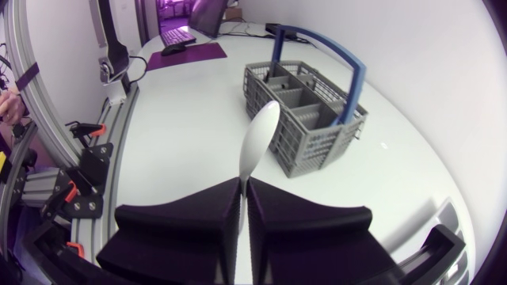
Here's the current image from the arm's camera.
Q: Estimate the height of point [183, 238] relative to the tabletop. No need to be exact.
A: About 21 cm.
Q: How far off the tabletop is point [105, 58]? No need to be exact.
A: About 17 cm.
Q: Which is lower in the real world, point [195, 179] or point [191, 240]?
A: Point [195, 179].
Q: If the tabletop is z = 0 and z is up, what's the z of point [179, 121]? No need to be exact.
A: About 0 cm.
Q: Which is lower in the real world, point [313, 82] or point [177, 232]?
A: Point [313, 82].
